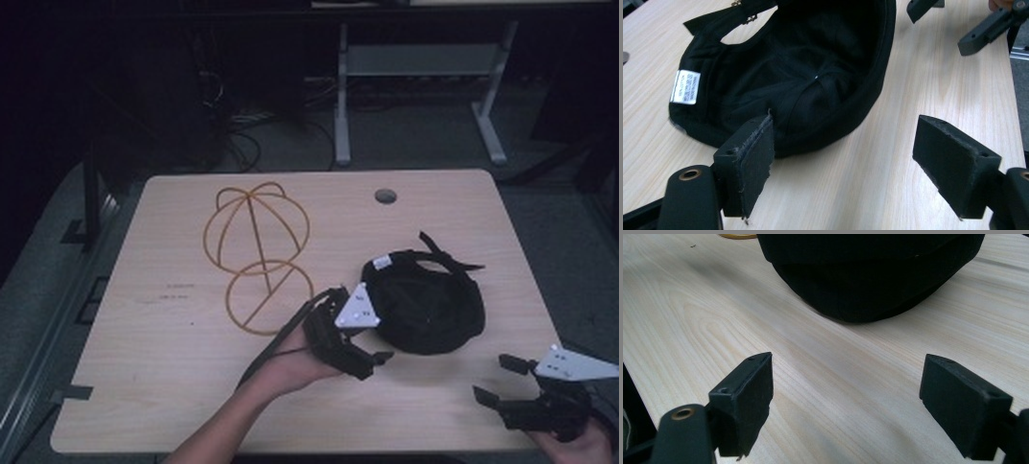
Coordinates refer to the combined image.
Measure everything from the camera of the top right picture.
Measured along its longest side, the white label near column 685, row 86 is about 1.3 in.
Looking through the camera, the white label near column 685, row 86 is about 7.5 in away.
